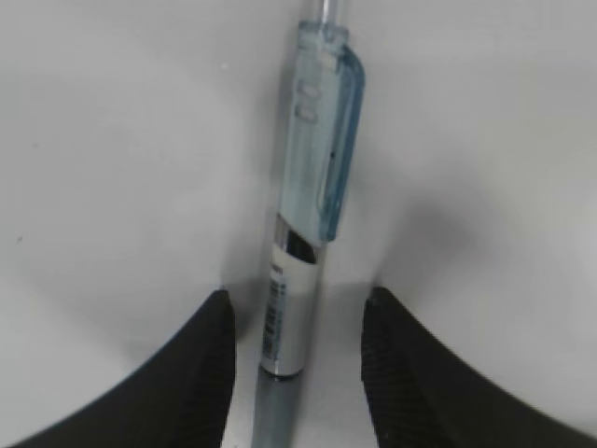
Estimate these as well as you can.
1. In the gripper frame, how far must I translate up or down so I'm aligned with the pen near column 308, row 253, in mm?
18 mm up.
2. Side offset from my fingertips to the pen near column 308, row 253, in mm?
3 mm to the right.
